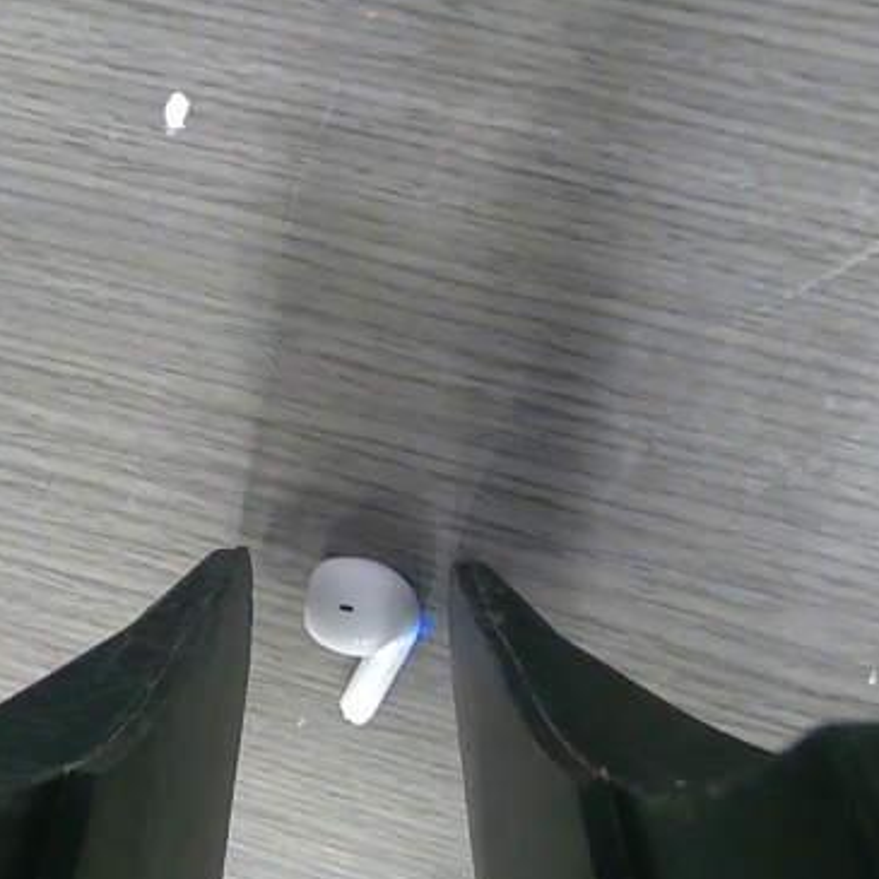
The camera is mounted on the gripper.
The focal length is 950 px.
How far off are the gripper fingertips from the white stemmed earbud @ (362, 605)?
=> 0.4 centimetres
